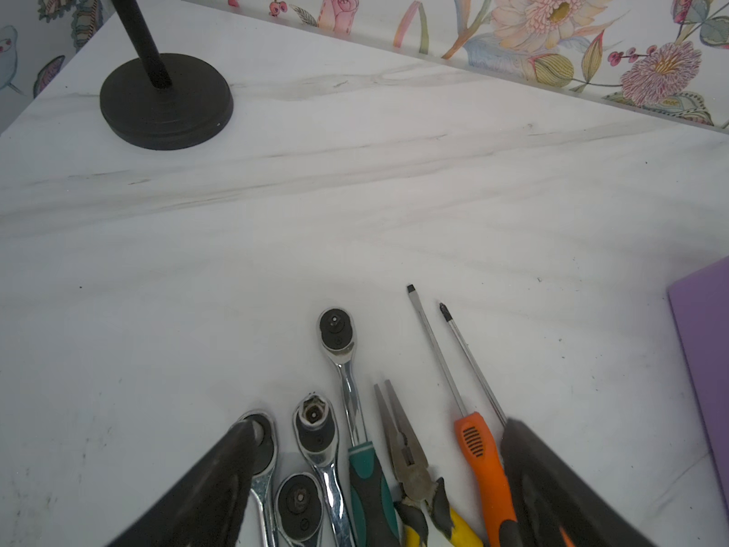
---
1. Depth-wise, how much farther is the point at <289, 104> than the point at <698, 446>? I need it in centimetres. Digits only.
10
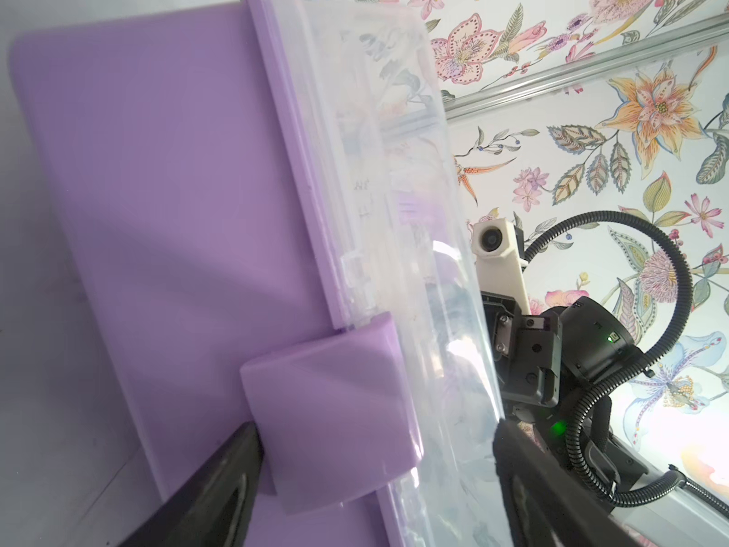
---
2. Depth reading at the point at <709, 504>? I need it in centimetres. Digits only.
27
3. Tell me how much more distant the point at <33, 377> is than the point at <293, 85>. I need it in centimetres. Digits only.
4
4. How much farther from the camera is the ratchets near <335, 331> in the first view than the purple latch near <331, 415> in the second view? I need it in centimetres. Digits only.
14
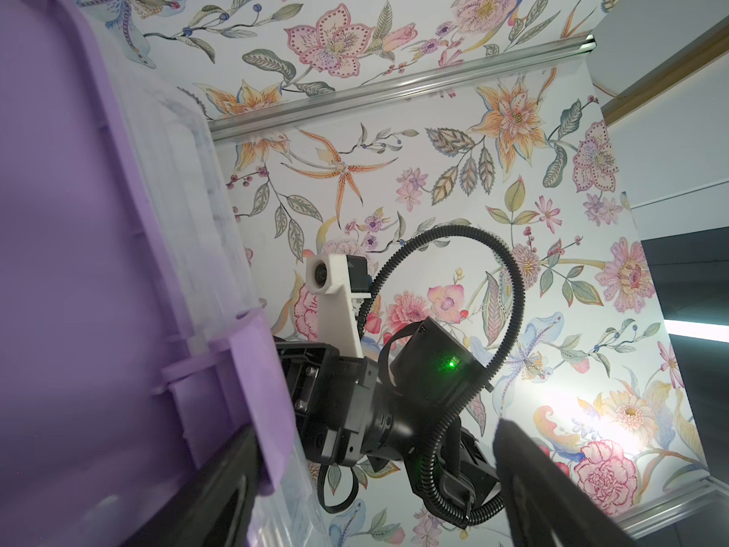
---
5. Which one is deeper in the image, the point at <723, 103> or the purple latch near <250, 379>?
point at <723, 103>
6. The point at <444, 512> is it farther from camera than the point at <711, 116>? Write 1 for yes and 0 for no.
0
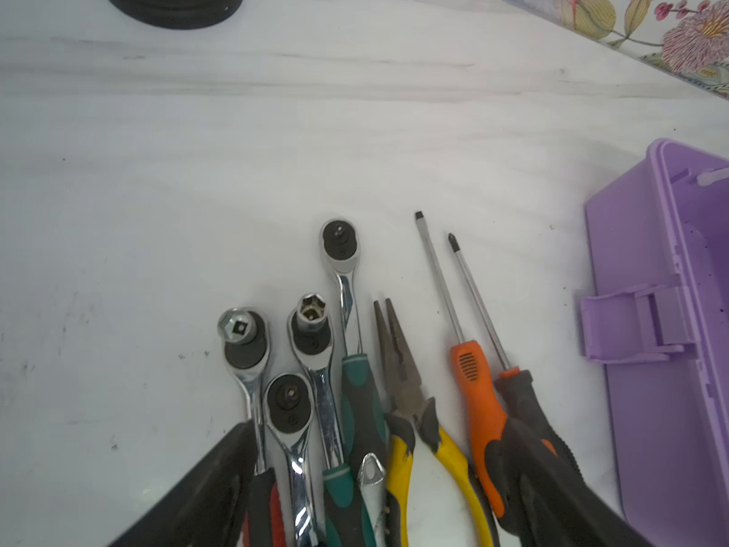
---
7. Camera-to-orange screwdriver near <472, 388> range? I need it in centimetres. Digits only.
19
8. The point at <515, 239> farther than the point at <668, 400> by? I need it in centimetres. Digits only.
8
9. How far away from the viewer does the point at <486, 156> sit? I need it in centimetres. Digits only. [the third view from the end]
70
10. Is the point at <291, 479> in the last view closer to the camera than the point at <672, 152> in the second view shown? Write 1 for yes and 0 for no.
1
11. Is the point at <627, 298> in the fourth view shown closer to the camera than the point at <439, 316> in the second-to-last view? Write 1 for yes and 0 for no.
1
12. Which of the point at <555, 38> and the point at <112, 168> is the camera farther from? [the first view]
point at <555, 38>
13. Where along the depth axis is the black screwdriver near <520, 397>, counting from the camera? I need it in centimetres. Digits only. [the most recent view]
19
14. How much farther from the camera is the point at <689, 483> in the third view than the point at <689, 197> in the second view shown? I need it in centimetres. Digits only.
10
